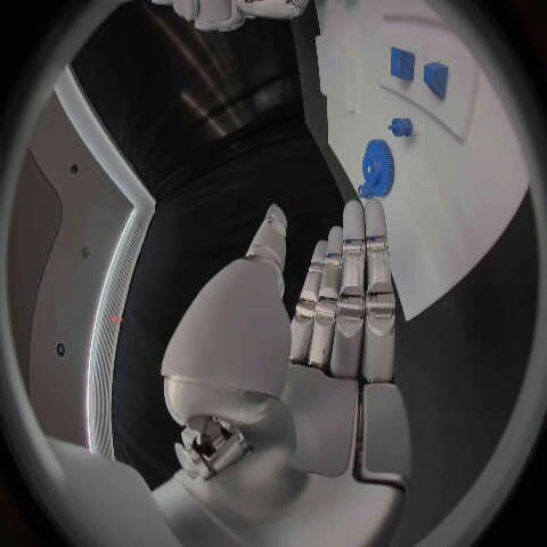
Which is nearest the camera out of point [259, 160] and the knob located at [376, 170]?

The knob located at [376, 170].

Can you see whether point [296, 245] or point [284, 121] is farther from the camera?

Point [284, 121].

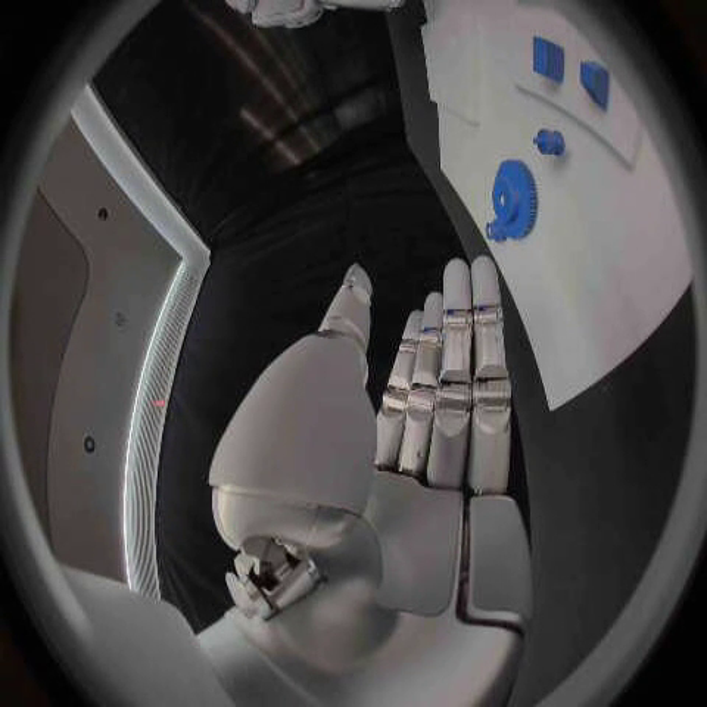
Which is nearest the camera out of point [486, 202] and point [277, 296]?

Point [486, 202].

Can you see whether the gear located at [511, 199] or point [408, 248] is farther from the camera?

Point [408, 248].

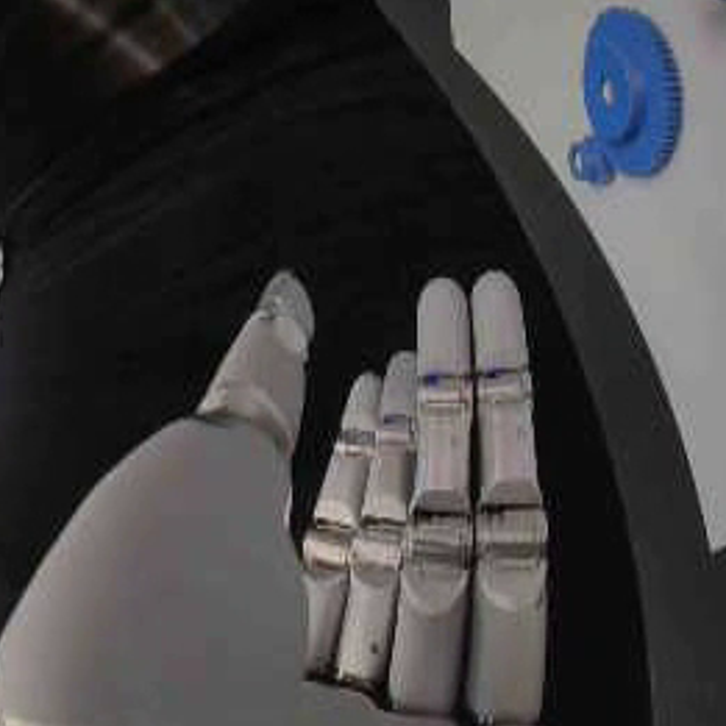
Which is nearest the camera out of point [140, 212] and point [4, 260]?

Point [140, 212].

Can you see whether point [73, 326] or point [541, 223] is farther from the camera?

Point [73, 326].

